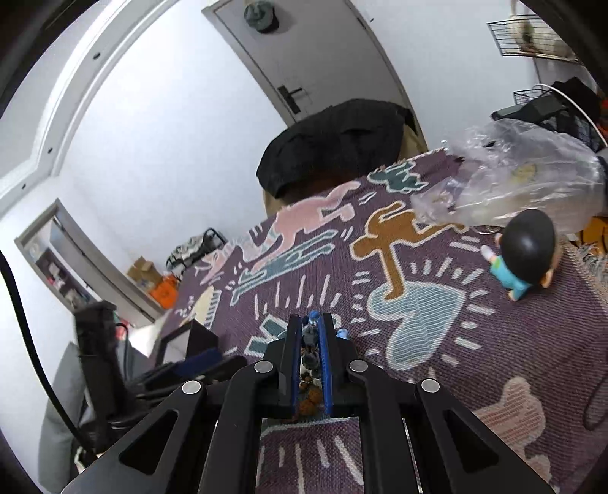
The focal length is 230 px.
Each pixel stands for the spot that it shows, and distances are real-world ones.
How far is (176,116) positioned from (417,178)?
1796mm

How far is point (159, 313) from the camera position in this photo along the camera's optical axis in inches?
97.50

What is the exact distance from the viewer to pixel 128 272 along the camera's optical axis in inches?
85.85

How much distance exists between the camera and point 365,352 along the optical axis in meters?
0.226

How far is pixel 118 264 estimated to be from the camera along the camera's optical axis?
222.9cm

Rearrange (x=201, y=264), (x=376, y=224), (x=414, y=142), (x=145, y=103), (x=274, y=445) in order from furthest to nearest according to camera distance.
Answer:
1. (x=145, y=103)
2. (x=201, y=264)
3. (x=414, y=142)
4. (x=376, y=224)
5. (x=274, y=445)

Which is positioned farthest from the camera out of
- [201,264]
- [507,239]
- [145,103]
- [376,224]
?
[145,103]

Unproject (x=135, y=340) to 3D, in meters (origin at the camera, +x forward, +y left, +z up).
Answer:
(2.518, 2.427, -1.109)

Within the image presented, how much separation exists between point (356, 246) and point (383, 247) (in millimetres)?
47

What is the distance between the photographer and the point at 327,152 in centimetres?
61.8

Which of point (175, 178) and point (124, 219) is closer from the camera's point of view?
point (175, 178)

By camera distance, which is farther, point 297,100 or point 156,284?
point 156,284

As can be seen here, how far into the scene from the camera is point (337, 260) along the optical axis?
355 mm

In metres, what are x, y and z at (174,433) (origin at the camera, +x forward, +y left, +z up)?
(0.044, 0.037, -0.047)

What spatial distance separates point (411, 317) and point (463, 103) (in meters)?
1.093

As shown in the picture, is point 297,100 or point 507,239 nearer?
point 507,239

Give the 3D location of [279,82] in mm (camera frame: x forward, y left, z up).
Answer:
(1226, 189, 1200)

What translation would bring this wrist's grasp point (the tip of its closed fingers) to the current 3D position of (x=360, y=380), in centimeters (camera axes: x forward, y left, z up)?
(-5.7, -1.7, -0.4)

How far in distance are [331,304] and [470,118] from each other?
109.3 centimetres

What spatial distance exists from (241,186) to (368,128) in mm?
1406

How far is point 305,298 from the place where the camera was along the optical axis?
0.334 metres

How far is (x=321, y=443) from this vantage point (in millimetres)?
174

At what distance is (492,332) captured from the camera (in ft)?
0.520

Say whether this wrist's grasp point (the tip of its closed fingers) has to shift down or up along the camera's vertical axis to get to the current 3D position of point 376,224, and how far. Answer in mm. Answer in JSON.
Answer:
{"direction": "up", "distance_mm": 97}

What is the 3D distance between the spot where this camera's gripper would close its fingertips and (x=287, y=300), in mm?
223

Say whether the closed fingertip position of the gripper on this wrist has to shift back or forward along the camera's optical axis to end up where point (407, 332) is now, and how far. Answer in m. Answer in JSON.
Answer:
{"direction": "forward", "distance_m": 0.087}

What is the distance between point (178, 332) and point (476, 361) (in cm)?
42.7
